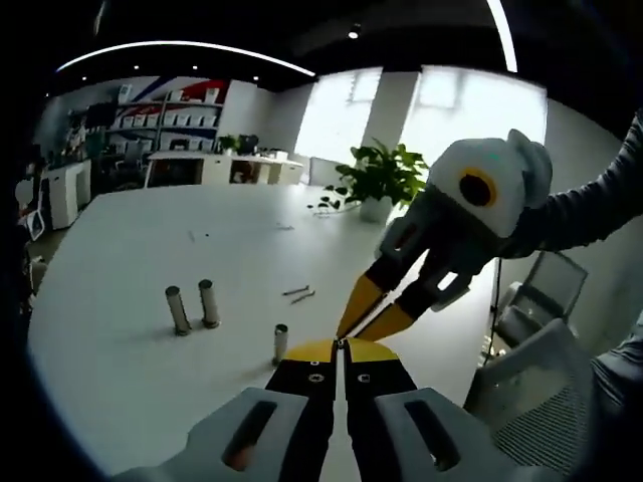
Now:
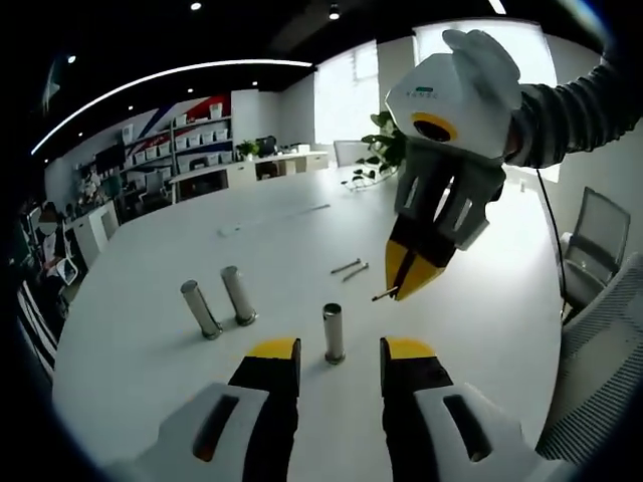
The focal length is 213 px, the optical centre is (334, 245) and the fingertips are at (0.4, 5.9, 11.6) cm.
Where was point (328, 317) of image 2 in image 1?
[278, 334]
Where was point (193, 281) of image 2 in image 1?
[175, 287]
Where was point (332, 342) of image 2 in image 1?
[278, 354]
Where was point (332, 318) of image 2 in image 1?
[280, 335]
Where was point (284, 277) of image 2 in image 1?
[245, 292]
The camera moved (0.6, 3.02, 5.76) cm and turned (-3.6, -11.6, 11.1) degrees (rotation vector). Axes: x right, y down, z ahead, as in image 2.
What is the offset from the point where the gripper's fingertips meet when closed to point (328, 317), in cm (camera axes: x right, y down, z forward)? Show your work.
Match in image 1: (278, 334)
Lens distortion: too large to triangulate
Depth by eye ≈ 14.4 cm
Right of the camera ≈ -0.5 cm
Down from the camera ≈ 5.1 cm
From the fingertips = (right, down, depth) − fingertips = (-0.5, 5.1, 14.4) − (0.4, 5.9, 11.6) = (-0.9, -0.8, 2.8) cm
Between the fingers? no
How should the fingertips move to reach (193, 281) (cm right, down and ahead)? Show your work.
Match in image 1: (175, 287)
Lens distortion: too large to triangulate
Depth by eye ≈ 16.8 cm
Right of the camera ≈ -13.5 cm
Down from the camera ≈ 3.5 cm
From the fingertips = (right, down, depth) − fingertips = (-13.5, 3.5, 16.8) − (0.4, 5.9, 11.6) = (-13.9, -2.4, 5.2) cm
Between the fingers? no
